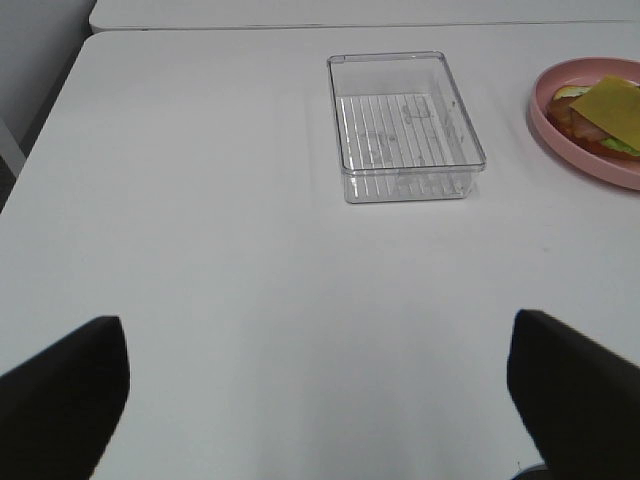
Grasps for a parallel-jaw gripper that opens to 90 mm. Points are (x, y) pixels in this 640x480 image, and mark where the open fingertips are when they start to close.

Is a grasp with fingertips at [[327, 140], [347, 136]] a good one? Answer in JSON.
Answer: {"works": true}

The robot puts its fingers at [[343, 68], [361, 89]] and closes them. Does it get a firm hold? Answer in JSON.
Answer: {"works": true}

